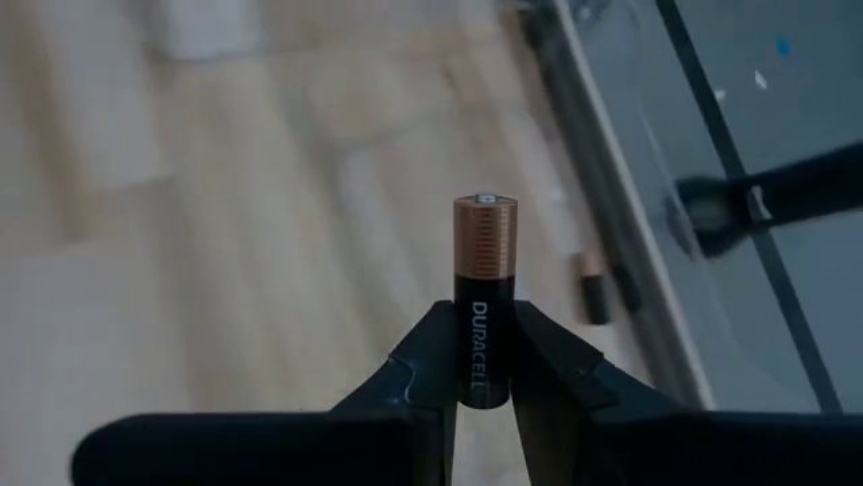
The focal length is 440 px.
Is the Duracell battery near 487,211 more than 30 mm in width? True or false?
false
Tell me the actual length of the Duracell battery near 487,211.
approximately 46 mm
Find the depth of the Duracell battery near 487,211.
approximately 92 mm
